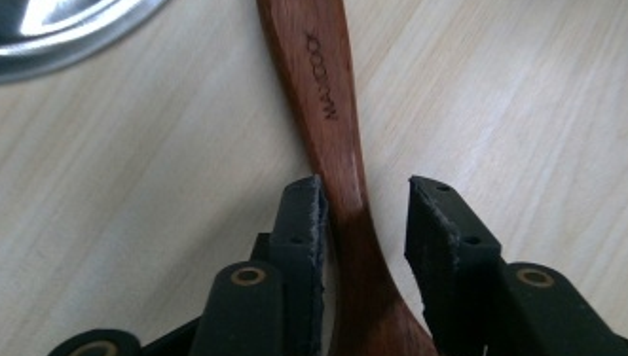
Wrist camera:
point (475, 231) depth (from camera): 2.9 in.
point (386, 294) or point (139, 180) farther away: Point (139, 180).
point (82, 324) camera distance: 4.4 in.
